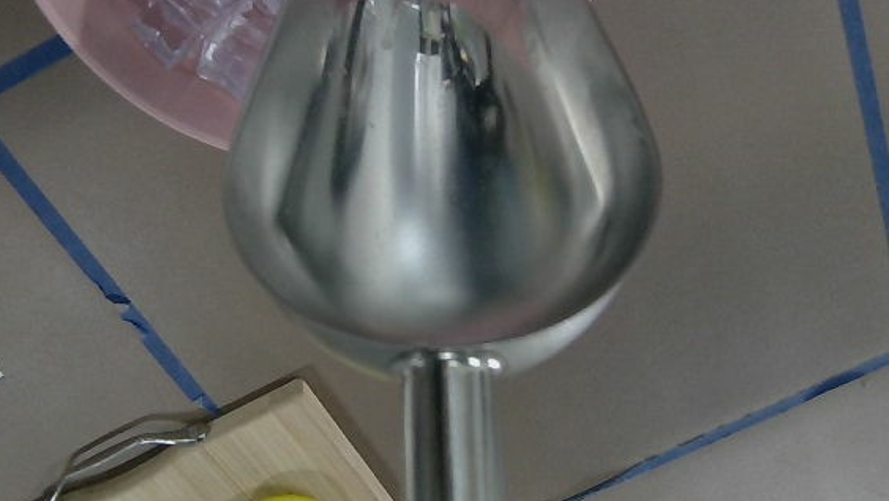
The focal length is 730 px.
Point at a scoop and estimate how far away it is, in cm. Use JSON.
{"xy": [441, 188], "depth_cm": 12.6}
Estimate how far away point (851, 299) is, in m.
0.439
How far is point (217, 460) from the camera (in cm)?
42.2
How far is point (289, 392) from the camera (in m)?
0.416
